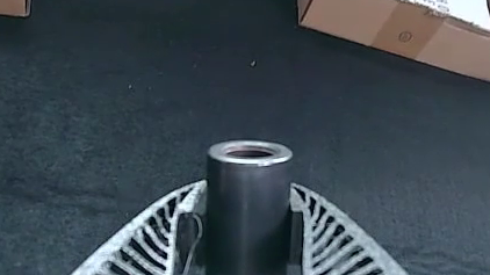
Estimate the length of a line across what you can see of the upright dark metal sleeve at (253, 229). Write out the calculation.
Physical span ≈ 2.0 cm
Edge pixels: (203, 229), (289, 229)
Span in pixels = 289 − 203 = 86 px
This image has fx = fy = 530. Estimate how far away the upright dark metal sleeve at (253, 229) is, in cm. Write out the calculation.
Distance from the camera = focal length × physical span / span in pixels = 530 × 2.0 / 86 = 12.3 cm
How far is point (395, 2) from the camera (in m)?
0.391
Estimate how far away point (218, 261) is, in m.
0.123
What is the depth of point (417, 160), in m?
0.370
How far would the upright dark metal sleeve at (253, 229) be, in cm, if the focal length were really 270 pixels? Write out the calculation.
Distance from the camera = focal length × physical span / span in pixels = 270 × 2.0 / 86 = 6.3 cm
